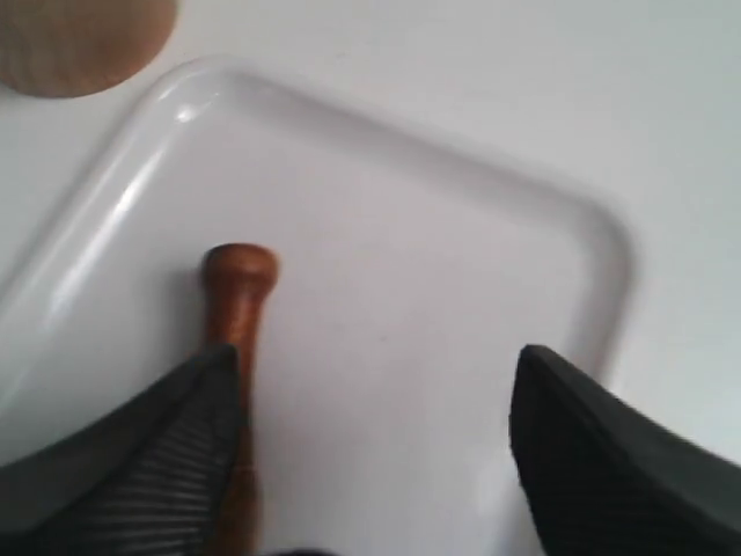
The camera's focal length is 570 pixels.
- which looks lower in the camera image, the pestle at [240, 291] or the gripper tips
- the gripper tips
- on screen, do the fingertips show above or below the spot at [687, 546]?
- above
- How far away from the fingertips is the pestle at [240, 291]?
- 3.0in
